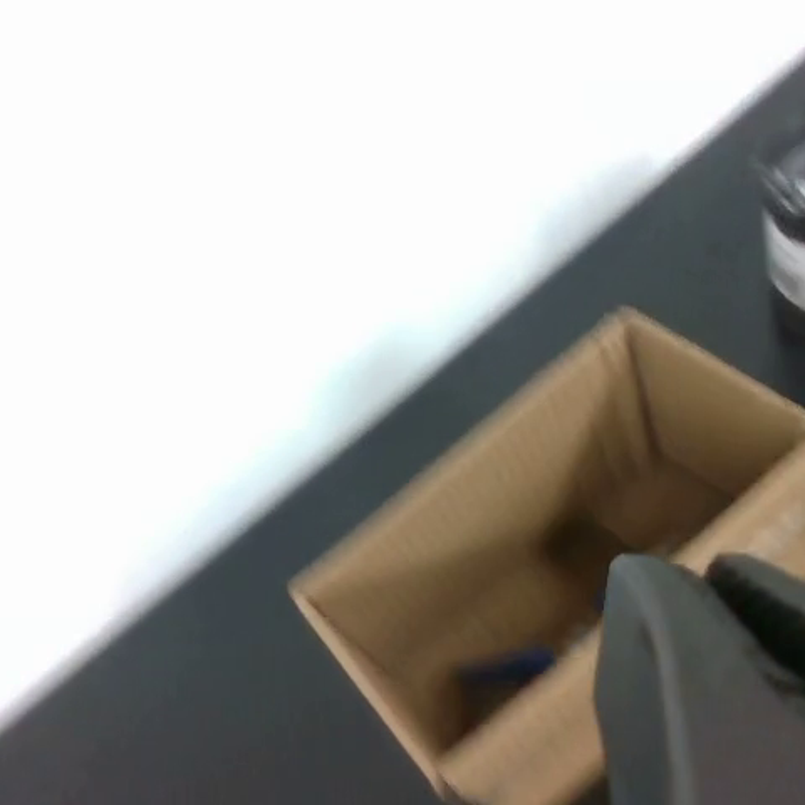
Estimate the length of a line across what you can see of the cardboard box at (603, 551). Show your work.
True size ≈ 19.6 cm
Edges: (391, 730), (785, 399)
Size in pixels = √((785 − 391)² + (730 − 399)²) = 515 px
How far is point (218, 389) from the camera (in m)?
0.572
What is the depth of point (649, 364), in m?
0.455
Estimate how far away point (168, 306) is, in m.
0.521
